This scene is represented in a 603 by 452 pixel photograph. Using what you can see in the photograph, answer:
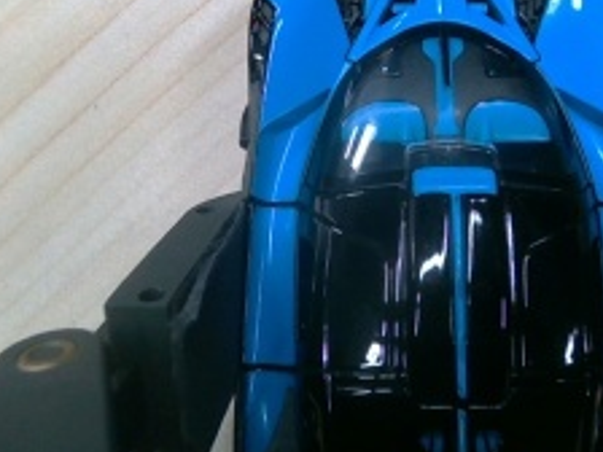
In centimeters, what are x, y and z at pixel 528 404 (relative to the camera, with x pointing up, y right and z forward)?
(-2.4, 3.0, 7.5)

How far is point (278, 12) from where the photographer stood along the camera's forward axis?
93mm

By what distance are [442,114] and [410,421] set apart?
43mm

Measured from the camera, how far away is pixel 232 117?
12.7 centimetres

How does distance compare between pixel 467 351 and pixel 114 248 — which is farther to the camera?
pixel 114 248

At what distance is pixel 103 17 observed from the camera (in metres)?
0.14

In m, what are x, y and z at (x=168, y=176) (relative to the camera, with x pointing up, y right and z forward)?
(0.011, -0.027, 0.126)

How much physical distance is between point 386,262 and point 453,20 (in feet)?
0.13

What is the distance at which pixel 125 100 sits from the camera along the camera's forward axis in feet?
0.43

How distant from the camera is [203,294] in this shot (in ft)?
0.23

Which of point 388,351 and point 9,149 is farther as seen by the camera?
point 9,149

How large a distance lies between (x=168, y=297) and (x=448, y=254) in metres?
0.04

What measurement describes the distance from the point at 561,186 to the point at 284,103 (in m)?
0.04

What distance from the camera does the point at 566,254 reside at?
0.08 m

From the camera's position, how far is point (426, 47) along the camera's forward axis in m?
0.09

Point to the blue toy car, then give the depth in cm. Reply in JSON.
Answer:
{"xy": [442, 181], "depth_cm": 7.8}

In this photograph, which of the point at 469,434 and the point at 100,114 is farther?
the point at 100,114

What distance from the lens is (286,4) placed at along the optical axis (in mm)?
93
